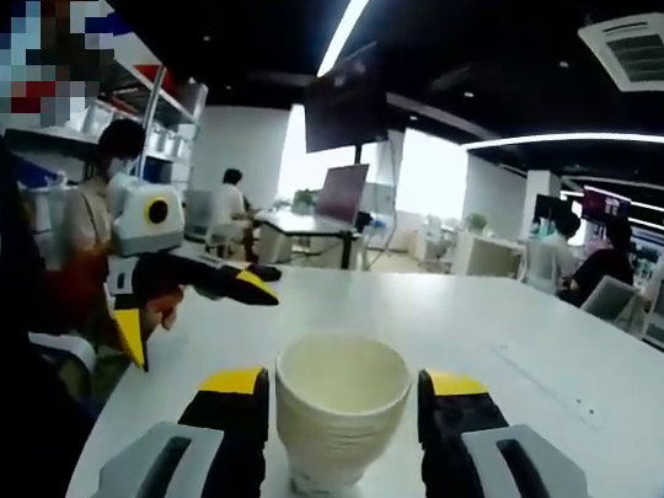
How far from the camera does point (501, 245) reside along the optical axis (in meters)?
3.388

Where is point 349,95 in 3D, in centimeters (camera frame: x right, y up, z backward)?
(6.0, 54.7, -81.1)

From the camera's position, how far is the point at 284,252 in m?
2.434

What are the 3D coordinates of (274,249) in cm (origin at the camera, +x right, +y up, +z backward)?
(-52.7, 0.2, -237.2)

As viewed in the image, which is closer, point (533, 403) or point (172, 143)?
point (533, 403)

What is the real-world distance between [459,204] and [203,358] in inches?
242.16

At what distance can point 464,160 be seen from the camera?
17.493 feet

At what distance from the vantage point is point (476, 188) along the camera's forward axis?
214.14 inches

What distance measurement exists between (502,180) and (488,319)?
6.674 meters

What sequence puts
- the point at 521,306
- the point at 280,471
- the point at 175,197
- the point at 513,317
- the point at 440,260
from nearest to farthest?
the point at 280,471
the point at 175,197
the point at 513,317
the point at 521,306
the point at 440,260

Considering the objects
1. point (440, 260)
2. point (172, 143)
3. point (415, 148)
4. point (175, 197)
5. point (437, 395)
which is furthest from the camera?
point (415, 148)

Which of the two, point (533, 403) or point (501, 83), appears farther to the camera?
point (501, 83)

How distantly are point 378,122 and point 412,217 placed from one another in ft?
15.977

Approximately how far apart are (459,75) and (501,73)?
60.9cm

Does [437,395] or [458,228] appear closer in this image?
[437,395]

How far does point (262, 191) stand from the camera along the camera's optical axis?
4675mm

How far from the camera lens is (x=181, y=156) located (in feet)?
8.377

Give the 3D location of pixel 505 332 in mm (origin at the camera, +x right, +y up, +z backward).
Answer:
(382, -183, -460)

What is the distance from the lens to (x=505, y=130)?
377.1 cm

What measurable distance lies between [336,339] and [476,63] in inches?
135.82

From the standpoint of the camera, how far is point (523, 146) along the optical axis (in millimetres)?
4214

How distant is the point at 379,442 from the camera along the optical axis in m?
0.102

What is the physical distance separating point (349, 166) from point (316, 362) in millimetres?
944
